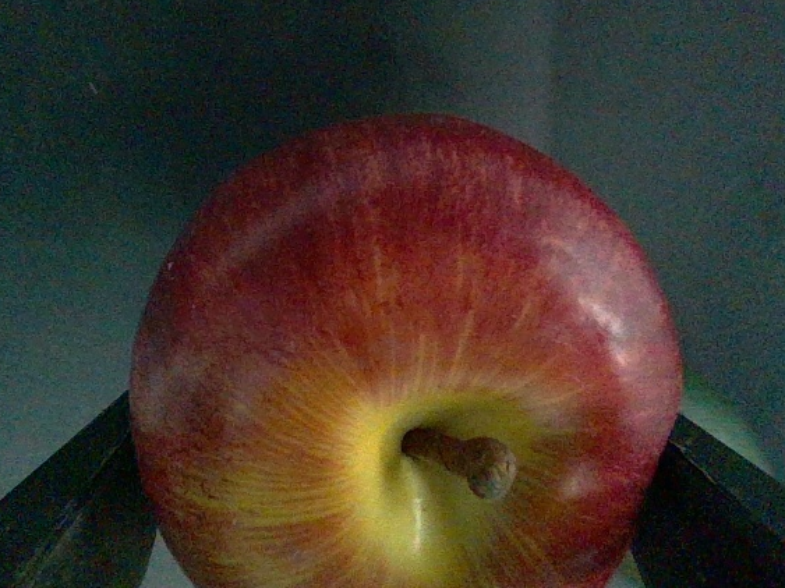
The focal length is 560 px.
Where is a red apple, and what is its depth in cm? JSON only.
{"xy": [403, 367], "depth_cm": 6.3}
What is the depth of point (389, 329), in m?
0.062
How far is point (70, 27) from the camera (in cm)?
17.1
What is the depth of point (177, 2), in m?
0.175
